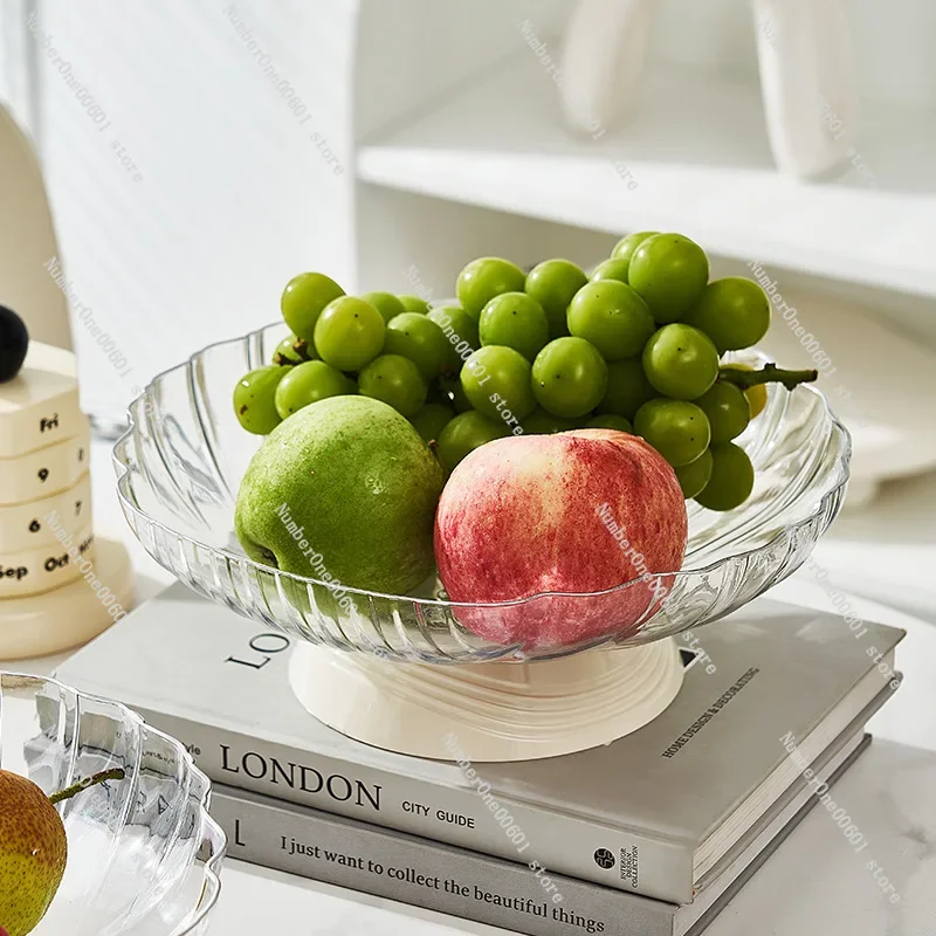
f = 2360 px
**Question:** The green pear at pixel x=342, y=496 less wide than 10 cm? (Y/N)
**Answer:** Y.

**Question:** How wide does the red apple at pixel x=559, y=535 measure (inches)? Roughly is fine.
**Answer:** About 3 in.

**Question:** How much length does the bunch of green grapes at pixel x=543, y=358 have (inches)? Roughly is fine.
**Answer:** About 8 in.

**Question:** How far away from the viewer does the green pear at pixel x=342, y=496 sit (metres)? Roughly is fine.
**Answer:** About 0.78 m.

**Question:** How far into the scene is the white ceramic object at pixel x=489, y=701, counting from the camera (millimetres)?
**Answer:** About 812 mm.

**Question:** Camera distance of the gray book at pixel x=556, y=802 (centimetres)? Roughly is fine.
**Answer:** About 78 cm.

